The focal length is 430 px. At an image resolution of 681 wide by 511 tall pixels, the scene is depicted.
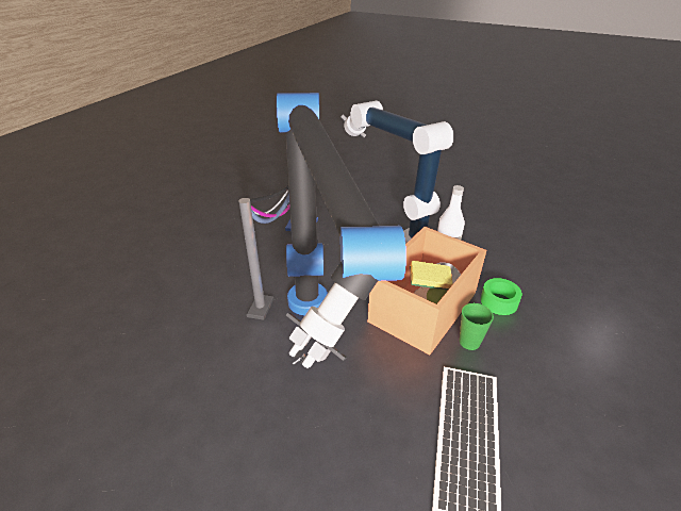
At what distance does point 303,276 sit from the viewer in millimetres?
1208

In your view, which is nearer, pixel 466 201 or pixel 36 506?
pixel 36 506

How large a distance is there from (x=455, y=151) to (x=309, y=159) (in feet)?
4.79

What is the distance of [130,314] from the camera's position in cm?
127.2

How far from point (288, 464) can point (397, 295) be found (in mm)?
471

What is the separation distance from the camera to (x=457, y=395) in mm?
1044

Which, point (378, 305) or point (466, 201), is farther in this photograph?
point (466, 201)

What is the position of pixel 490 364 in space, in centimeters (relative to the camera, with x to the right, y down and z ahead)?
(39.2, 28.6, 113.7)

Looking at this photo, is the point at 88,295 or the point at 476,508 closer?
the point at 476,508

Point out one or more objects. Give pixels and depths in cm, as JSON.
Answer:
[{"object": "sponge", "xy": [431, 275], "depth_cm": 119.2}, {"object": "cup", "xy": [475, 331], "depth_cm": 111.9}, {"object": "keyboard", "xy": [467, 444], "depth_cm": 94.7}]

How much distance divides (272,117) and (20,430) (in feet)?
6.47

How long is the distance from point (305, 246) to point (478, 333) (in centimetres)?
50.5

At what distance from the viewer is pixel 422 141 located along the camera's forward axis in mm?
1284

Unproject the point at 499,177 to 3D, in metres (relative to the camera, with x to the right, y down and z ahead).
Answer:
(0.717, -0.353, 1.957)

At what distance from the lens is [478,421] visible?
99.2 cm

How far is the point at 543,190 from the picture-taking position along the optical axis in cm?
186.7

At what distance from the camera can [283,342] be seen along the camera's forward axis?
1.19 m

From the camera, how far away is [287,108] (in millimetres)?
1015
